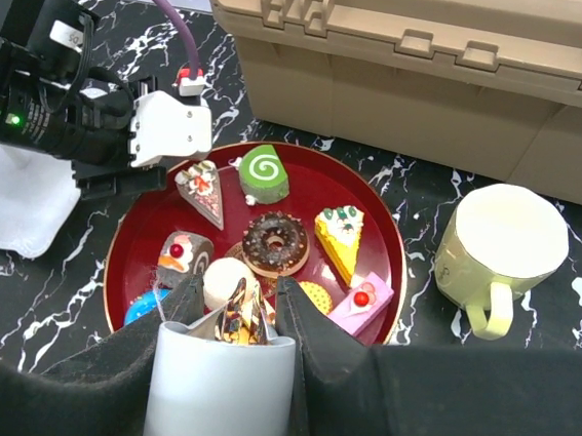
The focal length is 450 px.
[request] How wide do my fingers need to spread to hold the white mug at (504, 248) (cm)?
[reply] 7.7 cm
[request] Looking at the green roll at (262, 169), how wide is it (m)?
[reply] 0.049 m
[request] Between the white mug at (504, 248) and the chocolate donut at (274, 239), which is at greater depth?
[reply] the chocolate donut
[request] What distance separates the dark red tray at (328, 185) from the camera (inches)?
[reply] 19.5 in
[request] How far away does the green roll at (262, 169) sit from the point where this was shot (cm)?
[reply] 47.0 cm
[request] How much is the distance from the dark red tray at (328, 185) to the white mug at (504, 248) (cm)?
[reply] 20.3 cm
